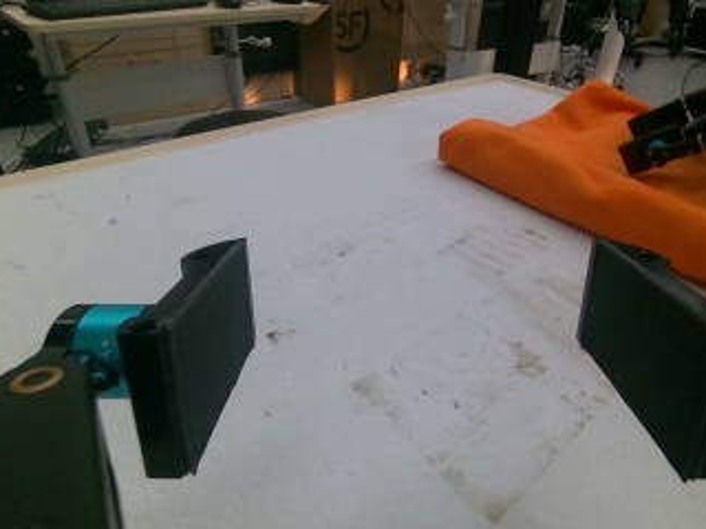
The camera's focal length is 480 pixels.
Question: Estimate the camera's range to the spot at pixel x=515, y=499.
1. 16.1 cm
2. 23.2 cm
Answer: 1

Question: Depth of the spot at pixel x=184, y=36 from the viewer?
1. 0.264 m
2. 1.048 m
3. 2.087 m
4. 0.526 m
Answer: 3

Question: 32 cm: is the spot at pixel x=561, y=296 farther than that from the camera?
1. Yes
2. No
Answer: 2

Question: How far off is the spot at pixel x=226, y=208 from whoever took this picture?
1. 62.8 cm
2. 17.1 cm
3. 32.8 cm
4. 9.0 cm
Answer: 3

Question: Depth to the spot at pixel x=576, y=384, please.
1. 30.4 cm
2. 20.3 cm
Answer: 2

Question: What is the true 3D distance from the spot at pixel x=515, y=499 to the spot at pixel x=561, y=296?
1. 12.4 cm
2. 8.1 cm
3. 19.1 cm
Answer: 1

